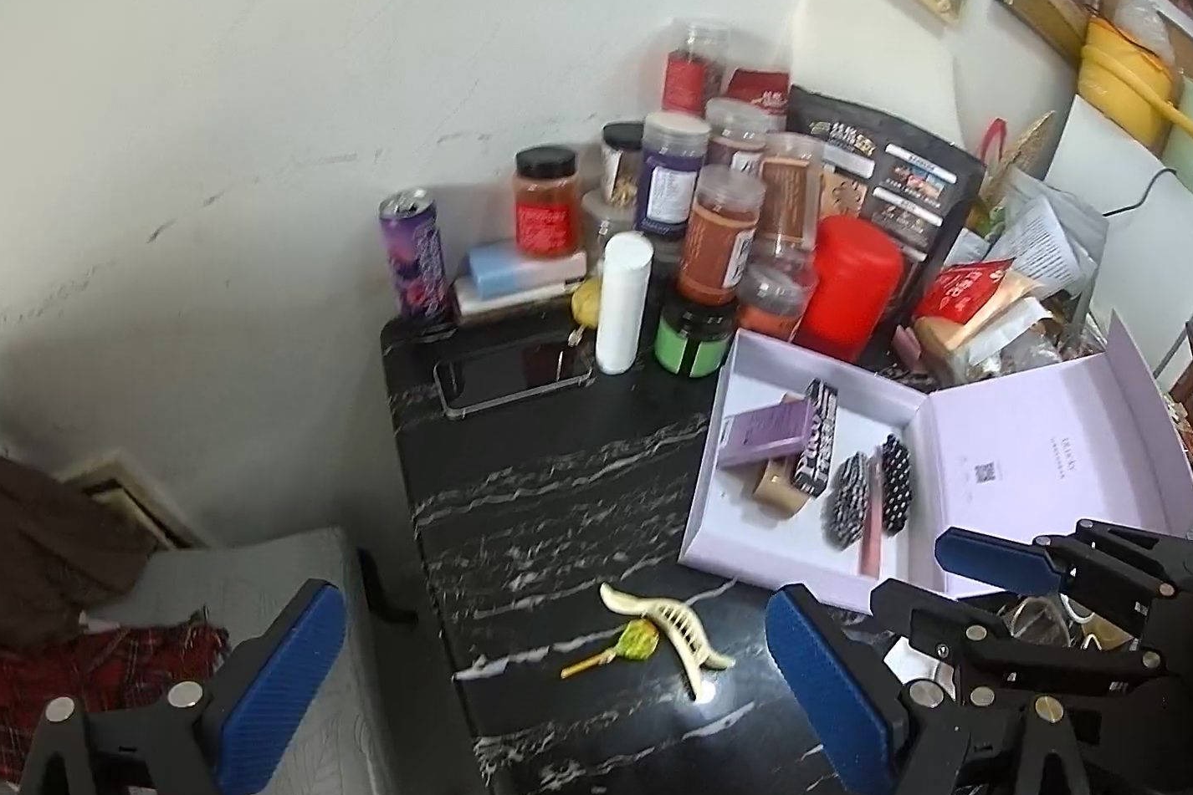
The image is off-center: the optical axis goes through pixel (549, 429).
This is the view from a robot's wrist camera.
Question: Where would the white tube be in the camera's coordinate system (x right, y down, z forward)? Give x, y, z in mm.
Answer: (66, -154, 413)

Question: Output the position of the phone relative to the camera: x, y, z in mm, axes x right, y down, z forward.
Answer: (-41, -60, 496)

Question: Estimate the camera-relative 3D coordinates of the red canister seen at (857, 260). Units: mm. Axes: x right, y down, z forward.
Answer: (291, -166, 407)

